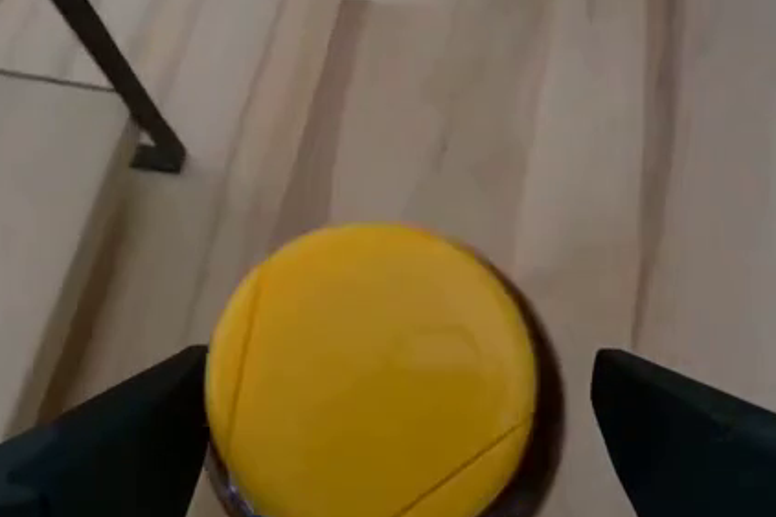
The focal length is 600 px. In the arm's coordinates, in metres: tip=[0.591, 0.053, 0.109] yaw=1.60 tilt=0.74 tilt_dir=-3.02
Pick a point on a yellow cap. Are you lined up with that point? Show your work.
Yellow cap: pixel (370, 367)
Spot straight below the gripper: (415, 381)
Offset right in the picture ≈ -0.006 m
Offset up in the picture ≈ -0.004 m
Picture right, in the arm's axes = (cos(yaw), sin(yaw)) = (cos(1.60), sin(1.60)) = (-0.029, 1.000)
Picture up, in the arm's axes = (-sin(yaw), cos(yaw)) = (-1.000, -0.029)
Move = offset right × picture right + offset up × picture up = -0.006 × (-0.029, 1.000) + (-0.004) × (-1.000, -0.029) = (0.004, -0.006) m
Goal = tip + move = (0.591, 0.053) + (0.004, -0.006) = (0.595, 0.047) m
Length of the move = √(0.004² + (-0.006)²) = 0.007 m
Lined up (within 0.02 m)? 0.007 < 0.02, so yes
